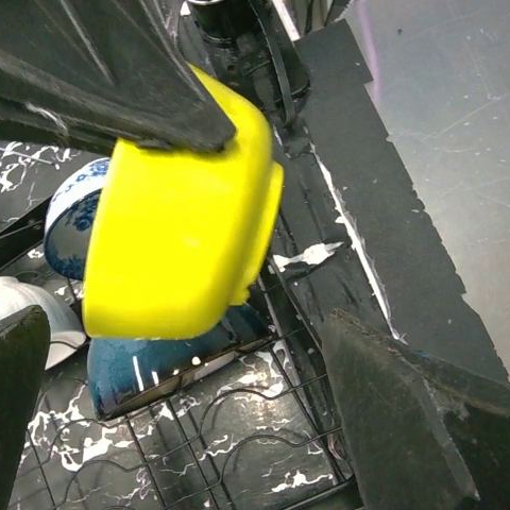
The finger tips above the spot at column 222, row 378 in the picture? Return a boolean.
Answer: true
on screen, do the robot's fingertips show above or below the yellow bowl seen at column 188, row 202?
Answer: below
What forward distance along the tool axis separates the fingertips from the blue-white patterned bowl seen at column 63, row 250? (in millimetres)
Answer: 146 mm
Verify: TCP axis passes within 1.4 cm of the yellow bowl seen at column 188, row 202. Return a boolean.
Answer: false
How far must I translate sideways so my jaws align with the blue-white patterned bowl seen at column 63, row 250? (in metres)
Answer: left: 0.095 m
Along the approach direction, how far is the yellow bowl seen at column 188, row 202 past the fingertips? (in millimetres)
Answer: 17 mm
